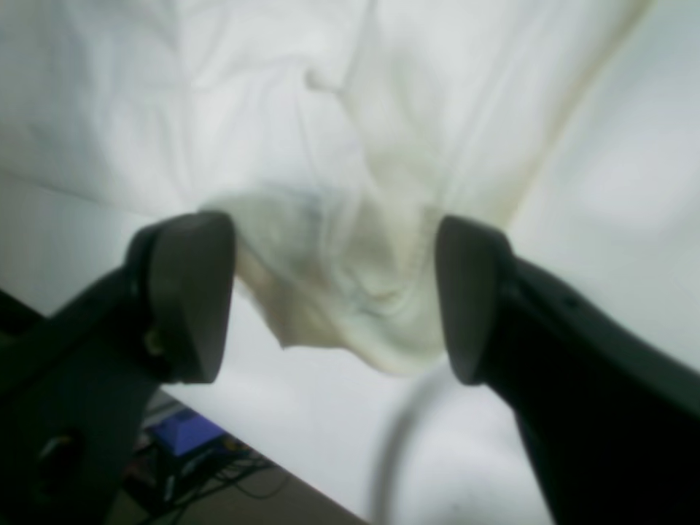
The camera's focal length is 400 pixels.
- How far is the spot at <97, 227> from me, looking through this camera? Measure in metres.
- about 0.253 m
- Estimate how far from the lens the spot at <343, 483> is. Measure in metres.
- about 0.197 m
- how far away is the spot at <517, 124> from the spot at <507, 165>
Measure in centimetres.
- about 1.4 cm
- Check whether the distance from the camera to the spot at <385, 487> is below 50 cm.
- yes
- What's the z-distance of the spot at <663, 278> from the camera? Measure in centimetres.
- about 13.6 cm
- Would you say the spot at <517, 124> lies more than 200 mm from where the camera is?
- no
